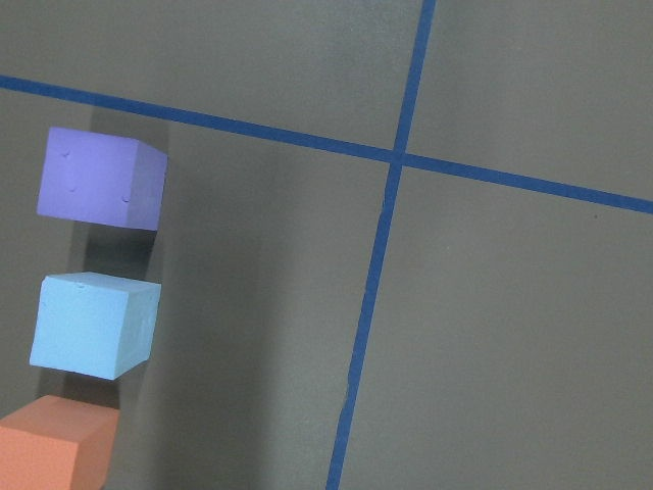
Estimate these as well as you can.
For the log: distance between the surface at (86,259) and the surface at (152,467), in millimeters?
174mm
How much distance separates the camera from the surface at (86,259), in millimeters?
377mm
Give me the range from the camera to the surface at (49,104). Give it in millimeters.
376mm
Not the pixel distance, the real one: how far is the surface at (600,248) from the surface at (77,94), in millimeters?
437mm
Estimate the distance from the camera to the surface at (600,248). Give it in millimeters.
376mm
distance from camera to the surface at (77,94), in millimeters?
377mm
